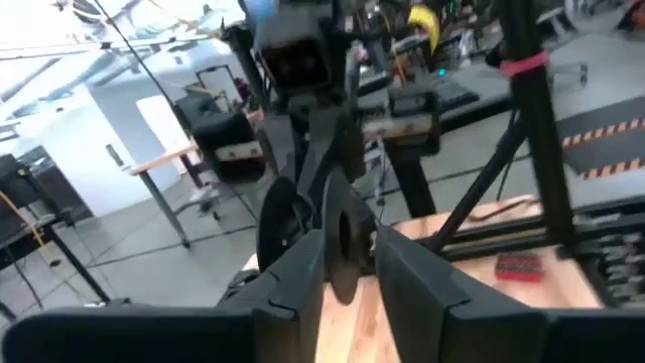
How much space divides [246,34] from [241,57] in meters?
0.069

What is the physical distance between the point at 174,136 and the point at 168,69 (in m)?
1.000

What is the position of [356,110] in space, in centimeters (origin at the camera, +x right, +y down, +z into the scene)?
(2.2, -5.3, 23.3)

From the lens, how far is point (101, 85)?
16.223 feet

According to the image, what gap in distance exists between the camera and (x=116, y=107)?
505.9 centimetres

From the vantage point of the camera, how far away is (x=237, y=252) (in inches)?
111.21

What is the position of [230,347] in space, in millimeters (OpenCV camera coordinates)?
(-10, 17, 35)

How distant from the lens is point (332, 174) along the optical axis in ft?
0.686

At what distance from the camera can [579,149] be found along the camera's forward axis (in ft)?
6.878

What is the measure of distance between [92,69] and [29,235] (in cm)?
371.8

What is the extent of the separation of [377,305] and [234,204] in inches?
144.66

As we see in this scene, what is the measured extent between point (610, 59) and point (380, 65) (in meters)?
3.409

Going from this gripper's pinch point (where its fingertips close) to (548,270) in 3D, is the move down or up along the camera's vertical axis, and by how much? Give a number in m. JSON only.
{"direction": "down", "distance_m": 0.119}

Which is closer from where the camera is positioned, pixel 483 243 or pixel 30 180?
pixel 483 243

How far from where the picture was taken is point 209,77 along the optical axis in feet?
15.065

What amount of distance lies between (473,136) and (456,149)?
252 millimetres

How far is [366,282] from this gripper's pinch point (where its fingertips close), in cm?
59.5

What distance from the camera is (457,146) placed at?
9.755ft

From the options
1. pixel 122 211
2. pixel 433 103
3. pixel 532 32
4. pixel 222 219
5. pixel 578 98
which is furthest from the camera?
pixel 122 211

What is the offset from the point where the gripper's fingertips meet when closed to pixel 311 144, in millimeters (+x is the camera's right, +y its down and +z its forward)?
(-19, -45, 105)

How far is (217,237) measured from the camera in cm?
333.1

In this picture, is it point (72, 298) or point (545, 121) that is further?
point (72, 298)

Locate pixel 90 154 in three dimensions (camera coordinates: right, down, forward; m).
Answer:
(-3.717, -0.470, 5.117)

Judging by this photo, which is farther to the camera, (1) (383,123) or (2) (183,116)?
(2) (183,116)

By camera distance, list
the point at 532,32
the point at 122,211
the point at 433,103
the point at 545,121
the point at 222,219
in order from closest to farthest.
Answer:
the point at 433,103, the point at 532,32, the point at 545,121, the point at 222,219, the point at 122,211

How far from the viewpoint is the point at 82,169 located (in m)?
5.134

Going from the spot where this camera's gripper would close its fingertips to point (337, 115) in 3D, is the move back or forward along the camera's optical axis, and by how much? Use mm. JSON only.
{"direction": "forward", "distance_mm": 105}
